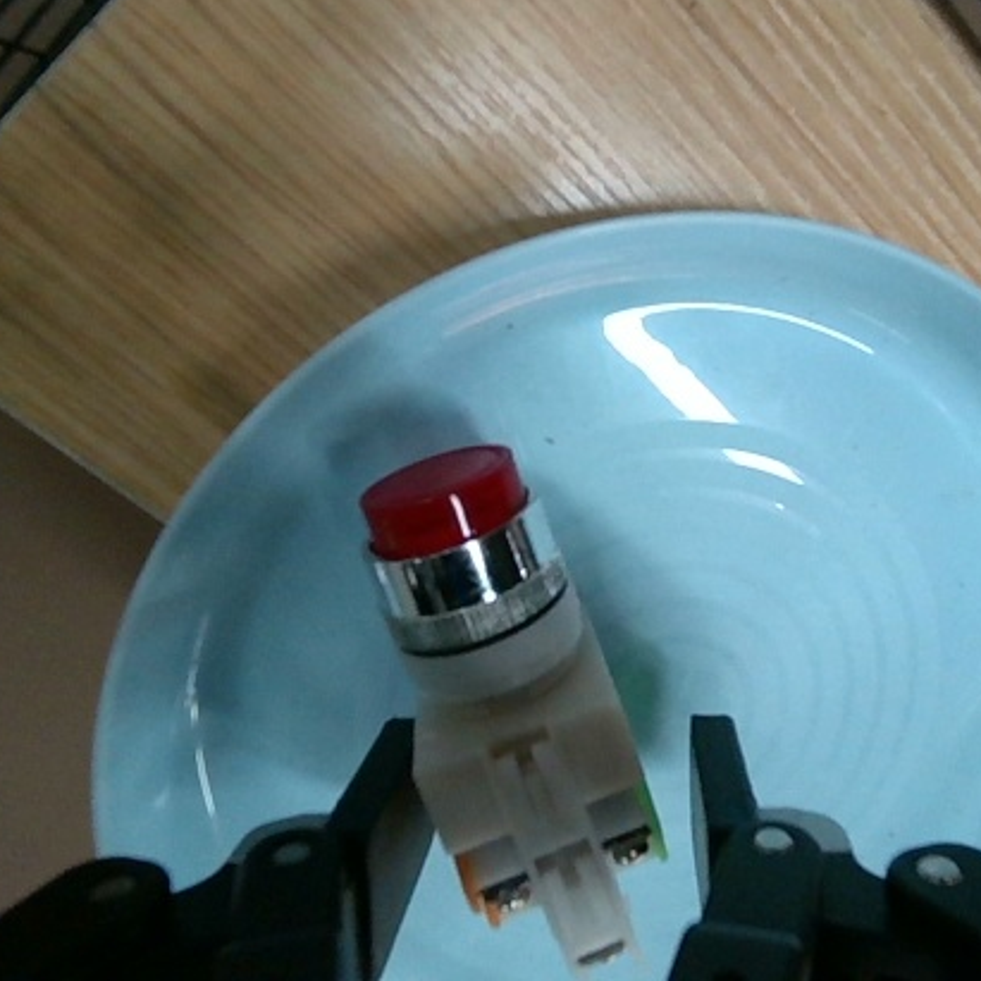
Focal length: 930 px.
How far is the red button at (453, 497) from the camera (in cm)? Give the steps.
Actual size ≈ 2.2 cm
Endpoints: (370, 531), (516, 472)
Apparent size = √((516 - 370)² + (531 - 472)²) = 157 px
Depth = focal length × actual size / apparent size = 930 × 2.2 / 157 = 13.0 cm
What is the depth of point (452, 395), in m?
0.148
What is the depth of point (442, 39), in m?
0.141
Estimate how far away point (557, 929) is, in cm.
13.4
